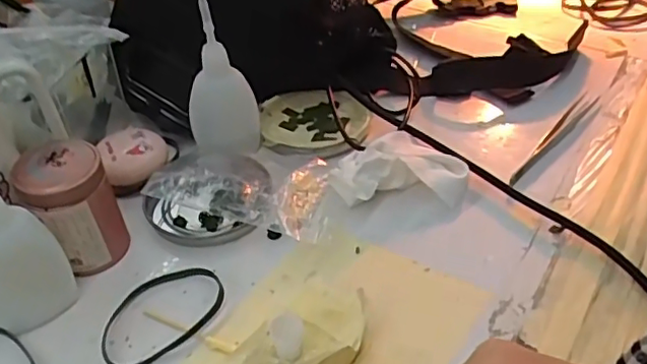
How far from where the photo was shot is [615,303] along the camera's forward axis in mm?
316

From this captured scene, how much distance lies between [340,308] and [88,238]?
150 millimetres

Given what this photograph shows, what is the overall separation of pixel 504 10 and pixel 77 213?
1.372 feet

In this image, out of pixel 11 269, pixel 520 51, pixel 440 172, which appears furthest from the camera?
pixel 520 51

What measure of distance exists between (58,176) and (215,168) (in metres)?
0.11

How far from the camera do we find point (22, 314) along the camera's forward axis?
320 mm

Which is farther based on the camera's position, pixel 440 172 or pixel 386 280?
pixel 440 172

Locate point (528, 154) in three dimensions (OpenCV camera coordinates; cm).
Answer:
(14.2, -1.9, 42.5)

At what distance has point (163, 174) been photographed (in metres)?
0.38

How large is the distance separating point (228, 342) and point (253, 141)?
0.15 meters

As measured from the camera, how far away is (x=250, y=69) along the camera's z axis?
1.548ft

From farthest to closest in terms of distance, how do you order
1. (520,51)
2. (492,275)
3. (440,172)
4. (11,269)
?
(520,51) > (440,172) > (492,275) > (11,269)

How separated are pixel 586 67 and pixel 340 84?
0.21 meters

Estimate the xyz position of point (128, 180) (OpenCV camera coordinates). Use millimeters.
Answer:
(-125, -1, 396)

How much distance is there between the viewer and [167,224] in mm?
378

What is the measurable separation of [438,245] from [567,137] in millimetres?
139

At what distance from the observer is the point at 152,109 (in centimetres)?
46.3

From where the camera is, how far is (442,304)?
325 mm

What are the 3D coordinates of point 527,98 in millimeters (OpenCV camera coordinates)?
(155, -64, 466)

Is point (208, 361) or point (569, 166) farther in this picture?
point (569, 166)

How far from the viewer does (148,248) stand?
0.37m

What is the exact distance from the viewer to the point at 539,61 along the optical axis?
472 mm

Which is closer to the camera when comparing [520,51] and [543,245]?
[543,245]
